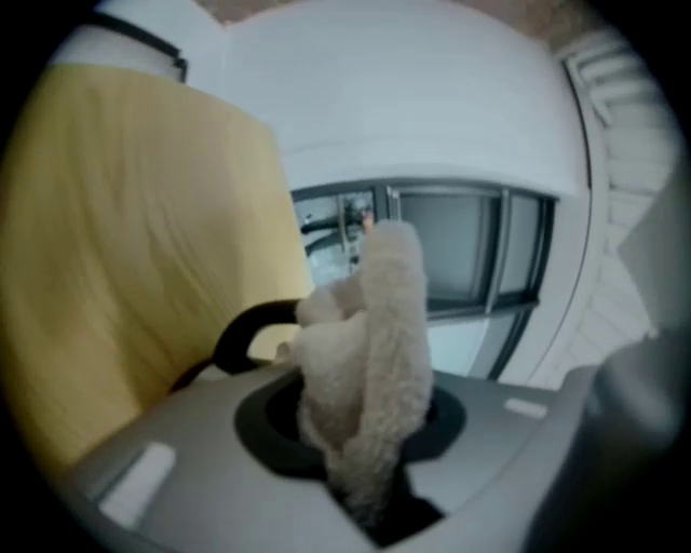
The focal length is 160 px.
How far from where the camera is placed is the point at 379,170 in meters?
0.600

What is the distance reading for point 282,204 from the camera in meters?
0.337

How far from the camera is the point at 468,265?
1079 millimetres

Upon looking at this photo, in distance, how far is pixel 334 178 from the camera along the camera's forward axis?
684mm

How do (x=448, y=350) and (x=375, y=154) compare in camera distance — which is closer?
(x=375, y=154)

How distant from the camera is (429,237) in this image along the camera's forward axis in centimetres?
108.5

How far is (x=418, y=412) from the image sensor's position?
0.200ft

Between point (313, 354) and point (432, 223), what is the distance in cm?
121.3

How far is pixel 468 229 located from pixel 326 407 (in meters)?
1.336

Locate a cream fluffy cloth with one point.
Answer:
(367, 346)

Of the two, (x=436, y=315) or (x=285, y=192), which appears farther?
(x=436, y=315)

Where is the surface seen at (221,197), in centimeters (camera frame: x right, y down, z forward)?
(-15.7, -9.8, 16.1)

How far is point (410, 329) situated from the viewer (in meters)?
0.071

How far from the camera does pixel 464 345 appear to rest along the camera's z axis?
1.178 m

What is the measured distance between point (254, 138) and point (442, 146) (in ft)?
2.105

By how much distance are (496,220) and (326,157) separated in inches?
45.01

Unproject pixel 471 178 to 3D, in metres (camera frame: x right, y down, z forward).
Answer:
(0.689, -0.545, 0.705)

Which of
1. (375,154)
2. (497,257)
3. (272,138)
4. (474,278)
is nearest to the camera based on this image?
(272,138)
